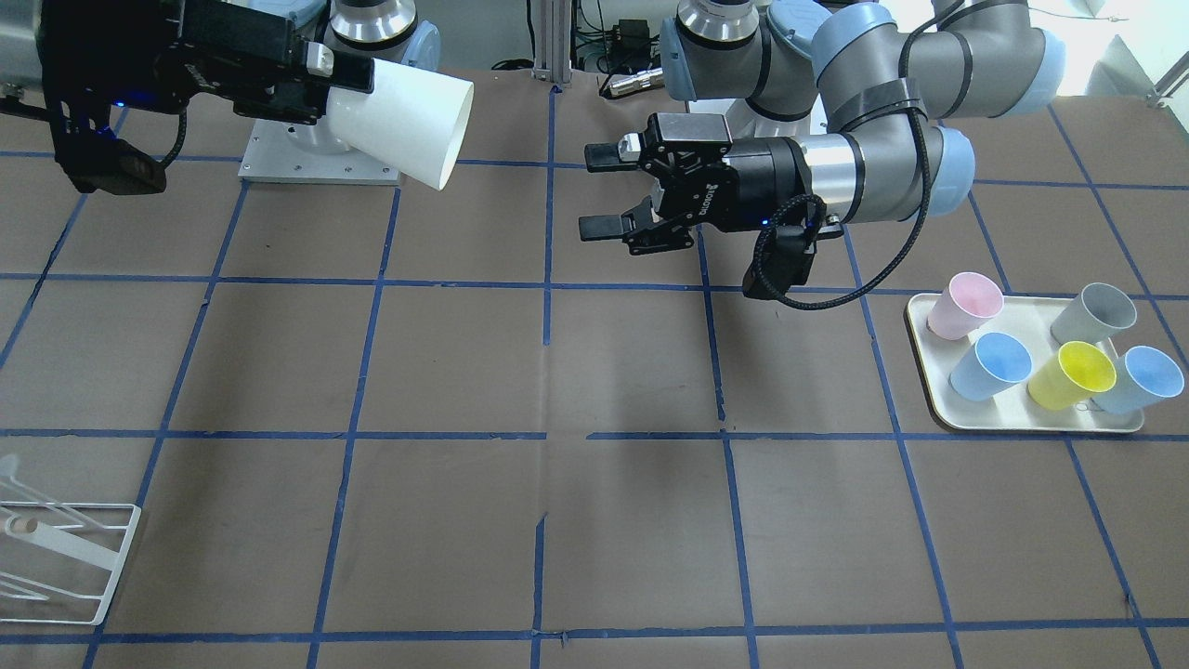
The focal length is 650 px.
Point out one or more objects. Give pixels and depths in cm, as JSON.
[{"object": "cream plastic tray", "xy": [1012, 373], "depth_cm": 87.3}, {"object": "yellow plastic cup", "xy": [1080, 371], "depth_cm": 88.4}, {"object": "pink plastic cup", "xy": [968, 300], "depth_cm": 93.9}, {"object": "white wire cup rack", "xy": [60, 561], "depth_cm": 74.1}, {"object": "grey plastic cup", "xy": [1100, 310], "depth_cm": 93.1}, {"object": "silver metal cylinder", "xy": [645, 80], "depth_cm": 118.0}]
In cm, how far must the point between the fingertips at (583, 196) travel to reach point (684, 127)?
10.0
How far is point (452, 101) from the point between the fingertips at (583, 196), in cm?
13.3
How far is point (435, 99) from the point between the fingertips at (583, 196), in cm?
14.2
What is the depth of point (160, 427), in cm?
83.1
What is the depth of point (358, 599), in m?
0.740
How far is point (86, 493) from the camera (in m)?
0.789
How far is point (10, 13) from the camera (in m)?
0.367
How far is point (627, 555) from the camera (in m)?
0.783
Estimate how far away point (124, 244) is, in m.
0.974
